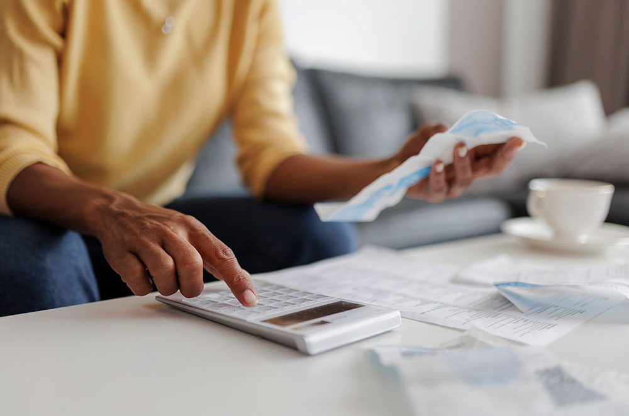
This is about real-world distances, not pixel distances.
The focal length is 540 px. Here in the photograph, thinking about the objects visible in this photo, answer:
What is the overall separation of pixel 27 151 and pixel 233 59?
47cm

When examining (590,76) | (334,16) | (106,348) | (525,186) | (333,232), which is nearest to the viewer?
(106,348)

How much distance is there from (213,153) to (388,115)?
0.82 metres

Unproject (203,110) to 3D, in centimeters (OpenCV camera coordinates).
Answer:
(-21, -19, 104)

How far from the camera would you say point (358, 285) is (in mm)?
593

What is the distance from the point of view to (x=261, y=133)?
1.08 metres

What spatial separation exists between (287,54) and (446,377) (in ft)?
6.17

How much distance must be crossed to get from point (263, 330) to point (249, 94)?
0.76 m

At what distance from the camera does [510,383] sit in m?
0.32

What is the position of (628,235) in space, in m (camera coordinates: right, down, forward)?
(0.52, 0.05, 0.89)

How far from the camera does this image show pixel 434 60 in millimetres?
2973

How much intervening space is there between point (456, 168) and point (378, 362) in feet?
1.36

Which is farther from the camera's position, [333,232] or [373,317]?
[333,232]

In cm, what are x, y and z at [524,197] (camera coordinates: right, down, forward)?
(70, -4, 177)

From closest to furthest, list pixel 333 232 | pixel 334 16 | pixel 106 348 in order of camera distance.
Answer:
pixel 106 348 < pixel 333 232 < pixel 334 16

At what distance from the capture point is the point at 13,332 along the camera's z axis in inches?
17.6

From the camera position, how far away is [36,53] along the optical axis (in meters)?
0.79

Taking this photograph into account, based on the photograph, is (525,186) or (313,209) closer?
(313,209)

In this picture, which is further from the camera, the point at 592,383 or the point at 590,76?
the point at 590,76

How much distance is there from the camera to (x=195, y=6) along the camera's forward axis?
39.7 inches

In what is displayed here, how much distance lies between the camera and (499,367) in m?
0.34

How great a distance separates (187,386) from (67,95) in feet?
2.29

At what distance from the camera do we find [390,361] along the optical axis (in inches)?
14.0
